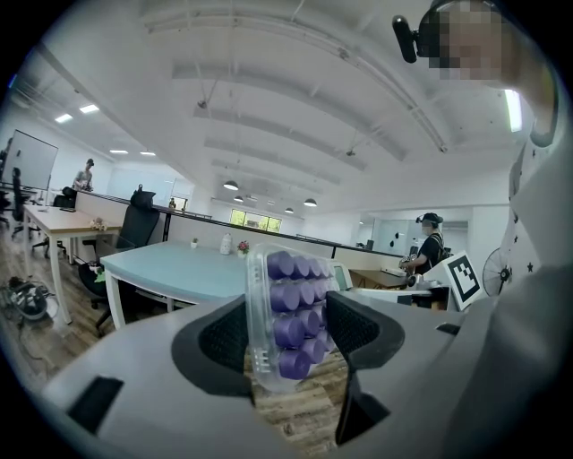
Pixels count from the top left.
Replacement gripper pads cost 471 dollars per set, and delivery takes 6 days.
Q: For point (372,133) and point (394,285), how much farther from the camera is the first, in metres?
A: 1.21
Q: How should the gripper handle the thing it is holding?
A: Hold it gently but securely by its sides, since the clear plastic could bend or crack if squeezed too hard.
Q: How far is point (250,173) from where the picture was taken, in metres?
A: 5.33
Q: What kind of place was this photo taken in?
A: It is a bright, open office or workshop space with desks, chairs and a wood-look floor.
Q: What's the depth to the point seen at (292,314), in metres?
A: 0.08
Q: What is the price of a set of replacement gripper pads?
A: 471 dollars
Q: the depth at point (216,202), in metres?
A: 6.02
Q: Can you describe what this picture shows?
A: A gripper holds a clear plastic container with rows of purple round-ended items in a white-walled room with desks, and people are visible in the background.
